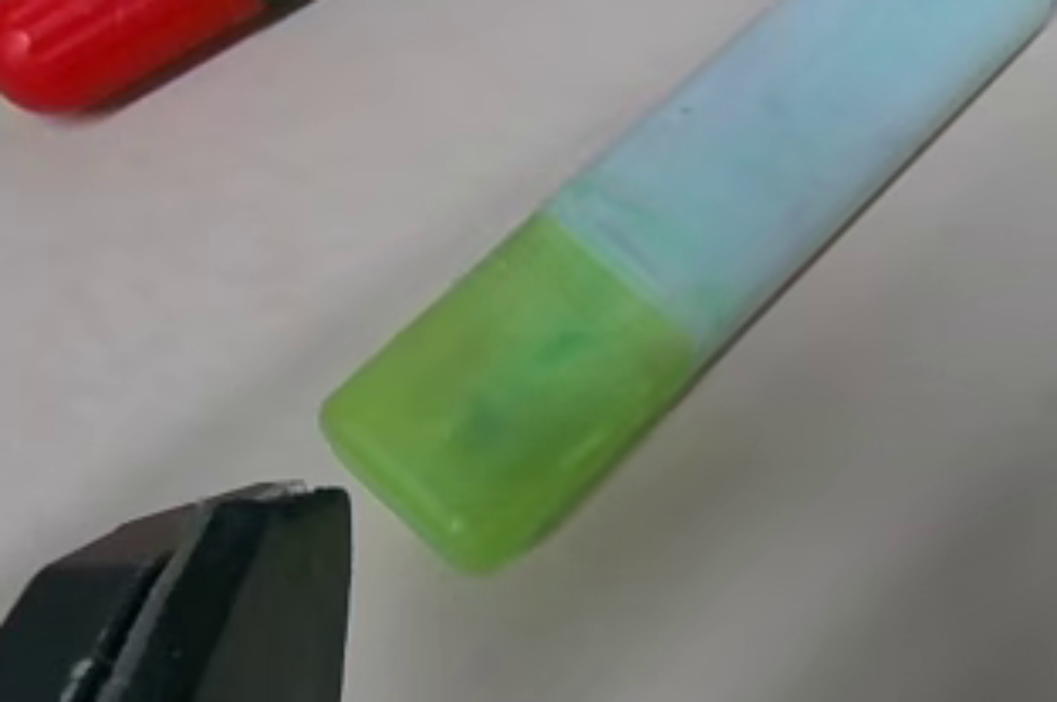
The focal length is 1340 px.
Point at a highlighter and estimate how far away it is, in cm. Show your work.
Location: (501, 406)
Opposite edges: (633, 128), (786, 281)
Size in the image = sqrt((786 - 633)**2 + (281 - 128)**2) = 216 px
Real size ~ 2.3 cm
Depth = focal length * real size / size in the image = 1340 * 2.3 / 216 = 14.3 cm
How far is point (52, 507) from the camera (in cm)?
13.7
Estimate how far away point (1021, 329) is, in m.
0.15
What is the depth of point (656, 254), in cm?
13.6
